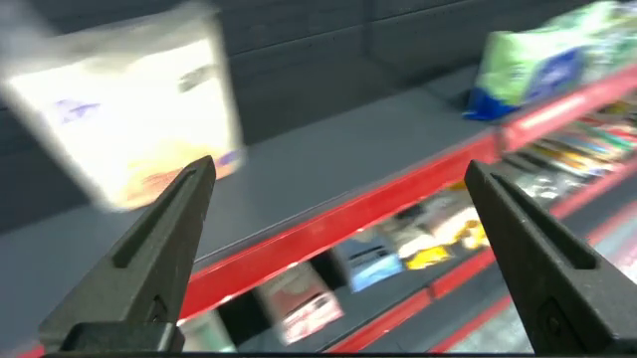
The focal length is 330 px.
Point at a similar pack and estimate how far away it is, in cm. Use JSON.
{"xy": [129, 109], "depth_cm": 29.3}
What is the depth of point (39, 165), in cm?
43.6
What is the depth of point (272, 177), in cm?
38.3
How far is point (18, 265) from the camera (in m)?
0.326
